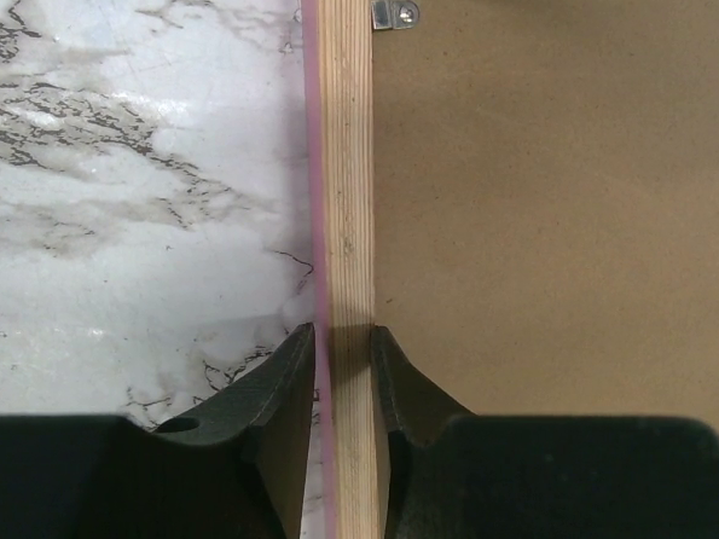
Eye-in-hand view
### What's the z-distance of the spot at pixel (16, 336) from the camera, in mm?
approx. 138mm

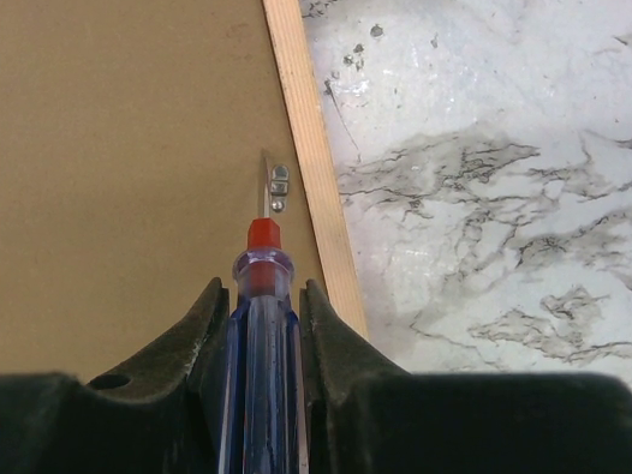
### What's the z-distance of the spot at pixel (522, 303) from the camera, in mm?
approx. 257mm

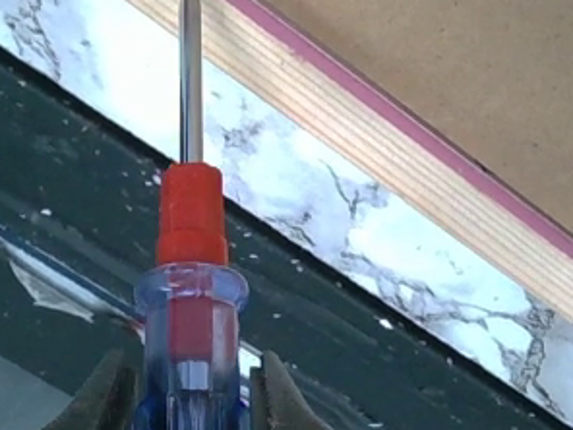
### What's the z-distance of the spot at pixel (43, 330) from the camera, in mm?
approx. 283mm

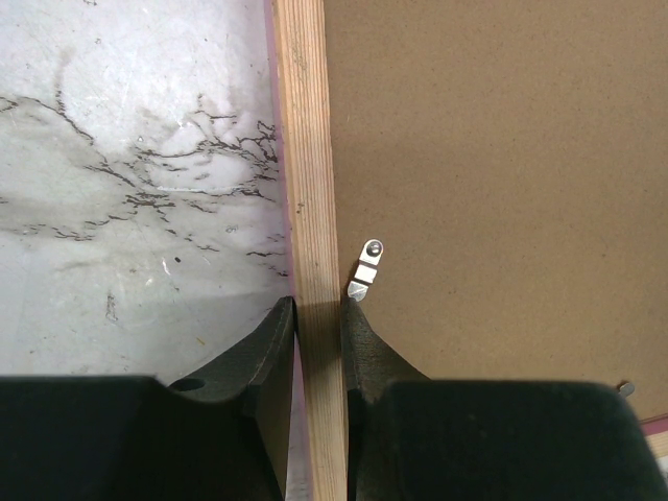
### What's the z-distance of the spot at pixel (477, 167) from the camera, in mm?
approx. 155mm

